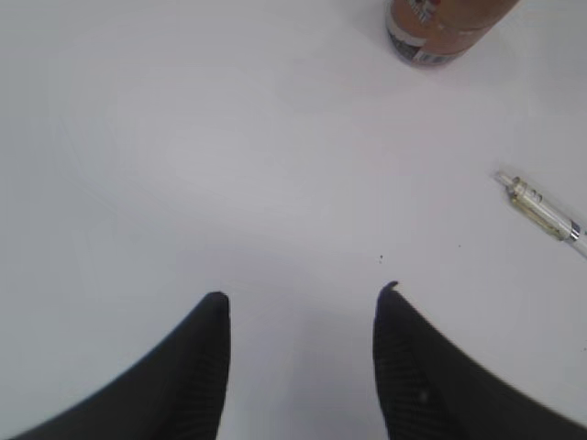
- the spot at (27,280) depth (from camera): 27 centimeters
- the spot at (137,106) depth value: 28 centimeters
- farther one between the spot at (323,186) and the spot at (416,388): the spot at (323,186)
- camera range to the tabletop at pixel (230,165): 28 centimeters
- depth at the spot at (163,85): 28 centimeters
- the tabletop at pixel (230,165) to the spot at (27,280) straight line: 14 centimeters
- camera-to-spot at (3,403) distance: 27 centimeters
